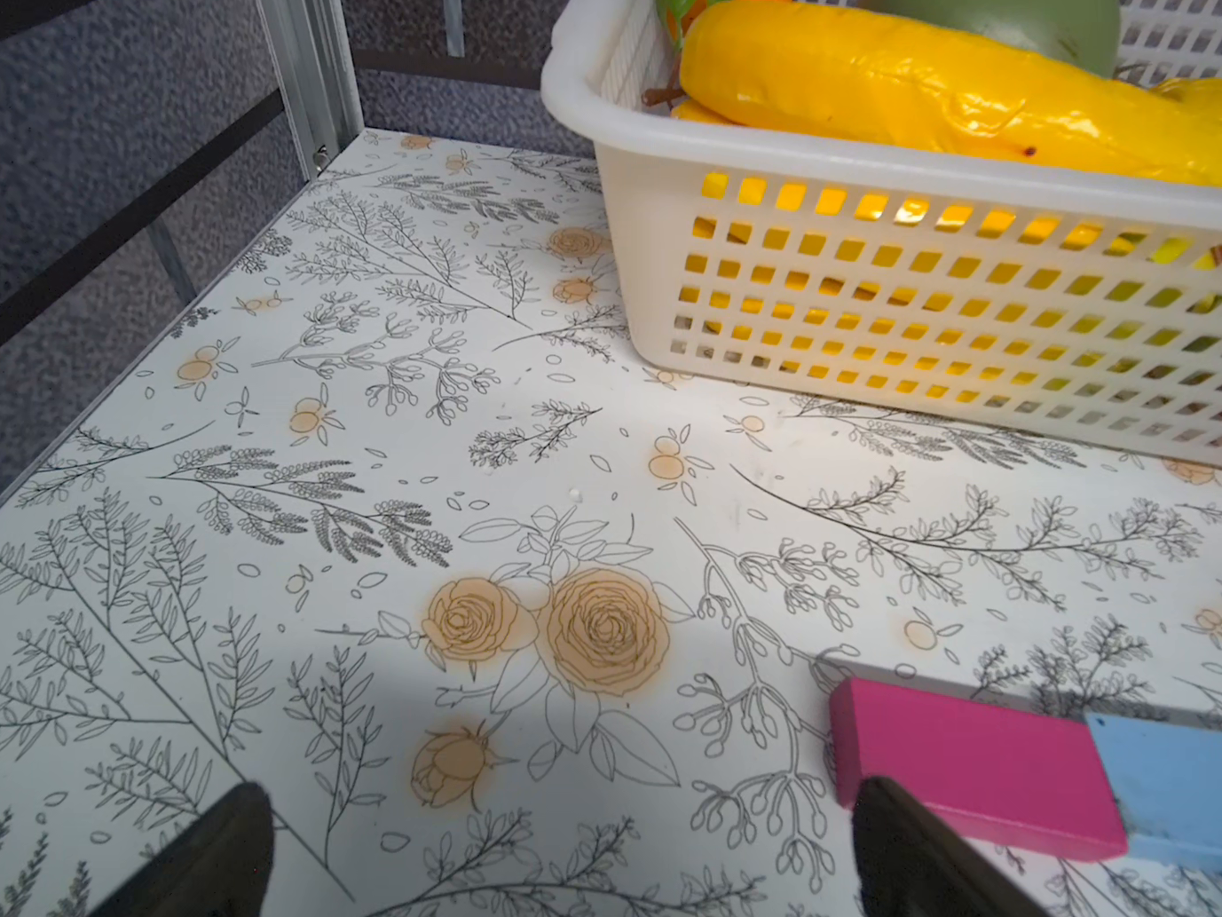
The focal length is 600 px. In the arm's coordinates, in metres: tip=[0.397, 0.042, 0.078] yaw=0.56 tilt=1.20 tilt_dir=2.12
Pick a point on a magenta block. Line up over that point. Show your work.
Magenta block: pixel (974, 778)
Where the gripper would land: (549, 882)
Offset right in the picture ~ 0.104 m
Offset up in the picture ~ 0.019 m
Picture right, in the arm's axes = (cos(yaw), sin(yaw)) = (cos(0.56), sin(0.56)) = (0.847, 0.531)
Picture up, in the arm's axes = (-sin(yaw), cos(yaw)) = (-0.531, 0.847)
Move = offset right * picture right + offset up * picture up = 0.104 * (0.847, 0.531) + 0.019 * (-0.531, 0.847) = (0.078, 0.071) m
New position = tip + move = (0.397, 0.042) + (0.078, 0.071) = (0.475, 0.113) m
Length of the move = sqrt(0.078**2 + 0.071**2) = 0.105 m
Already lined up (within 0.02 m)? 0.105 >= 0.02, so no
